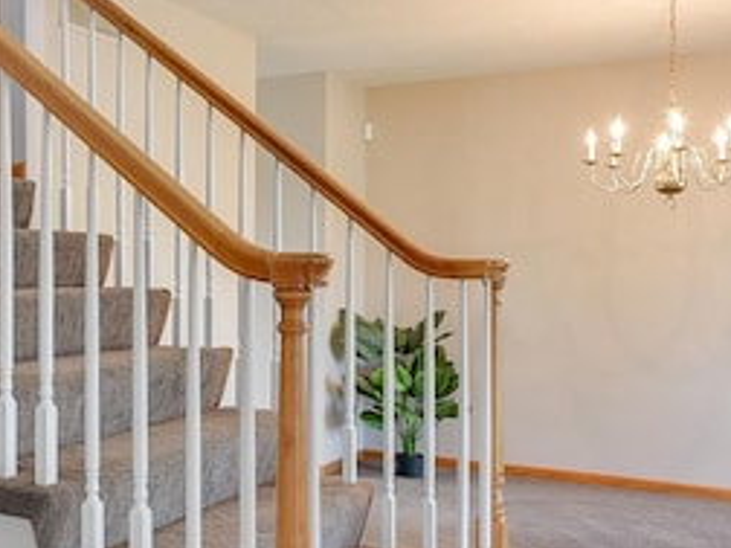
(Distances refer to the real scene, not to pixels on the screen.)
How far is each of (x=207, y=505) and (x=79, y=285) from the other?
930 millimetres

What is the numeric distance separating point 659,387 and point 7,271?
14.0 ft

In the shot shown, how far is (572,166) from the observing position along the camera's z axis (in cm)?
548

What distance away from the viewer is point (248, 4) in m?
3.92

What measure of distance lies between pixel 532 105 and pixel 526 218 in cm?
65

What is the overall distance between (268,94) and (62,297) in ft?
10.2

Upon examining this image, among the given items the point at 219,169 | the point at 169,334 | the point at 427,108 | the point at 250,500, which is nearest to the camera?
the point at 250,500

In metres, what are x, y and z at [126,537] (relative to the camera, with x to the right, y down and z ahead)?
(-0.54, 0.59, 1.97)

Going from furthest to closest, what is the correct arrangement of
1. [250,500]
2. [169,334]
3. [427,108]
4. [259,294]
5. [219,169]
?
[427,108], [259,294], [219,169], [169,334], [250,500]

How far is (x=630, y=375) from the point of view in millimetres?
5379

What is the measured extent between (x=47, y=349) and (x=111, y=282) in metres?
1.31

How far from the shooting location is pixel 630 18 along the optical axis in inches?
175

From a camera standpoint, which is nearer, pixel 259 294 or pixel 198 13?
pixel 198 13

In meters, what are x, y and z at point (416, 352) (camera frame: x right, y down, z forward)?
(0.26, 0.46, 5.38)

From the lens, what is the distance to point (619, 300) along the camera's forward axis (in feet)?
17.8

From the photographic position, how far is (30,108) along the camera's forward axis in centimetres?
281

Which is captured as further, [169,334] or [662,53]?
[662,53]

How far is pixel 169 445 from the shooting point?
2.24 meters

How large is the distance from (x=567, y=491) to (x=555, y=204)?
1.63 m

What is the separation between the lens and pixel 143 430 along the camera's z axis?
1.71m

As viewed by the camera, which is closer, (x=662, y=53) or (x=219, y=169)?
(x=219, y=169)

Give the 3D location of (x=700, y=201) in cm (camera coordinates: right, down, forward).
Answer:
(175, -38, 527)

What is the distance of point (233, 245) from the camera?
1.54 meters
